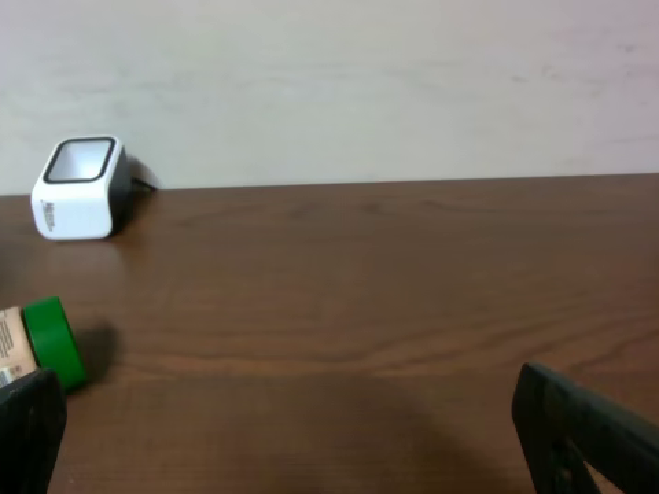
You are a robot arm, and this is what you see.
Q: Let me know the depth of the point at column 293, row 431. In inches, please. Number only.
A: 11.0
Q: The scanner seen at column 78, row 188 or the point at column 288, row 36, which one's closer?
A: scanner seen at column 78, row 188
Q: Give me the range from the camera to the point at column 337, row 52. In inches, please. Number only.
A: 20.9
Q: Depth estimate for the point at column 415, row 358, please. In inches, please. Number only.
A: 13.3
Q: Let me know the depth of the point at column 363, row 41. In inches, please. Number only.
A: 20.8
